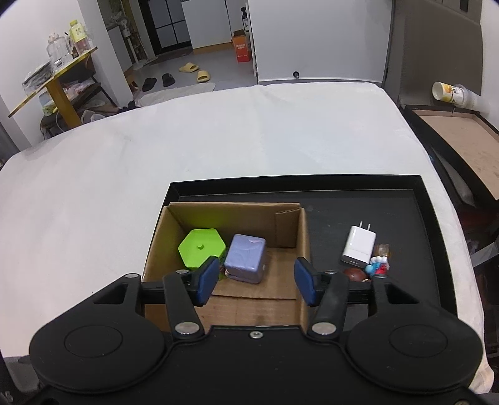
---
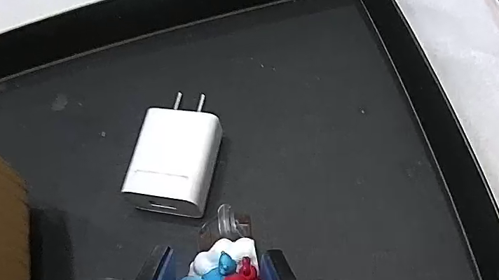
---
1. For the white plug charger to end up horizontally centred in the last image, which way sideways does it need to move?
right
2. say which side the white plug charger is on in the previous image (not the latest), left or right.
right
